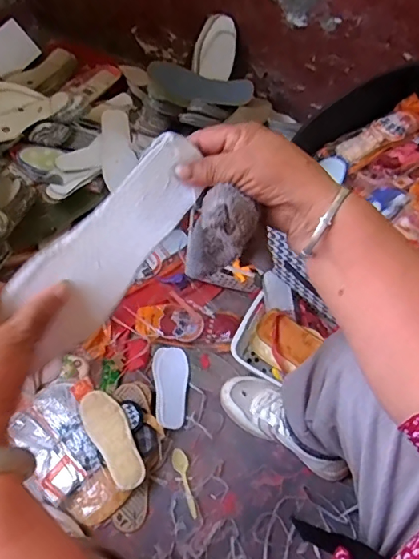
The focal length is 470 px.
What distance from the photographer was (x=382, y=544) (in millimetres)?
409

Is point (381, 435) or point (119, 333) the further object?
point (119, 333)

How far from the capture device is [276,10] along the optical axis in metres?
1.046

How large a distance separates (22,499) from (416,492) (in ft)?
1.009

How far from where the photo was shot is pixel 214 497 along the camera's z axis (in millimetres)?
764

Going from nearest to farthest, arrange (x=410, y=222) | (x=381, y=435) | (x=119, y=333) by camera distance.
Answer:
(x=381, y=435)
(x=410, y=222)
(x=119, y=333)

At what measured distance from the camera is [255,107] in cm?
109.6

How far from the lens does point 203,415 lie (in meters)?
0.825

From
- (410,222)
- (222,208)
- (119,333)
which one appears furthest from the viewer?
(119,333)

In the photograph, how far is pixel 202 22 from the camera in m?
1.141

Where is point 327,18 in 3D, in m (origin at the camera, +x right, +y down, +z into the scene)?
(0.253, -0.561, 1.012)

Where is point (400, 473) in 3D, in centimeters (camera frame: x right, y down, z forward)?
(16.1, 16.4, 39.7)

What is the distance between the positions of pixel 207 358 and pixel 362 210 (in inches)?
23.43

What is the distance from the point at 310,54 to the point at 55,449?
98.5 cm

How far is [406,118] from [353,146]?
0.122m

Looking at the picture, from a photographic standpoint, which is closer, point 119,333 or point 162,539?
point 162,539

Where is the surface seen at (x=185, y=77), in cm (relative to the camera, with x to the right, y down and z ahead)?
(-5.7, -47.5, 110.4)

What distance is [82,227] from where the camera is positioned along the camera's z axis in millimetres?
348

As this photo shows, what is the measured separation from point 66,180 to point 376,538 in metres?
0.766

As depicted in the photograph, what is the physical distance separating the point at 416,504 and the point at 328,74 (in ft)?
3.212

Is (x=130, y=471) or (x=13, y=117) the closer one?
(x=130, y=471)

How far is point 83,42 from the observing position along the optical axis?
4.408 feet

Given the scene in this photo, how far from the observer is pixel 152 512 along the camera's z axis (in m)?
0.757
